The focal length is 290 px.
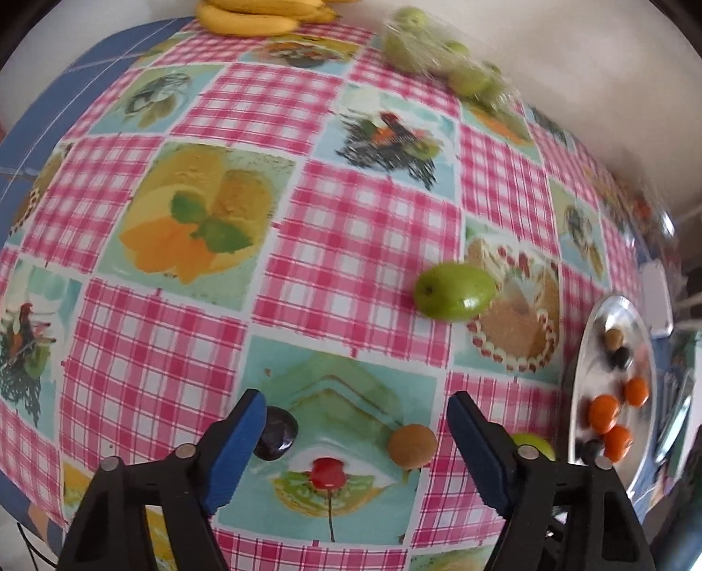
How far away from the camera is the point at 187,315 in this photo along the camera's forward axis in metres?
0.14

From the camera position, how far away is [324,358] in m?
0.15

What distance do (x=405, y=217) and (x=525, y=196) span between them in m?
0.15

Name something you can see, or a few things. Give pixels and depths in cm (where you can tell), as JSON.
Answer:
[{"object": "dark plum-like fruit", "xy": [276, 432], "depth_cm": 12.8}, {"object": "checked tablecloth", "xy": [362, 229], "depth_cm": 18.6}, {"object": "green fruit", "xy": [454, 292], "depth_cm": 14.9}, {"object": "small brown fruit", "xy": [412, 446], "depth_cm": 13.2}, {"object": "steel tray", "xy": [597, 322]}]

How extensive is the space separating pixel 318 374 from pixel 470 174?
8.32 inches

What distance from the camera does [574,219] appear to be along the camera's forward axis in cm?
26.0

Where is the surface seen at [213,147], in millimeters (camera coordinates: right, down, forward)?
(-103, -107, 183)

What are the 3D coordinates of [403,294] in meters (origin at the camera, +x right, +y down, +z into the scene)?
(0.033, 0.006, 0.178)

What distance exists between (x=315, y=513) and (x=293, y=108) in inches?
11.57

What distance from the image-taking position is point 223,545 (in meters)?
0.10

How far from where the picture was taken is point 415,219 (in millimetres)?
198

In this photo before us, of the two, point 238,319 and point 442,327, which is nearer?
point 238,319

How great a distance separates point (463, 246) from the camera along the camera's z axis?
0.20 meters

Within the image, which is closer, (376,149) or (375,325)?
(375,325)

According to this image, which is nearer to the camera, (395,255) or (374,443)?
(374,443)

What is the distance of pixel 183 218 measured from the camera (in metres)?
0.16

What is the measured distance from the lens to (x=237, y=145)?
18.7cm

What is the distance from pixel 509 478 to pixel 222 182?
21.7cm
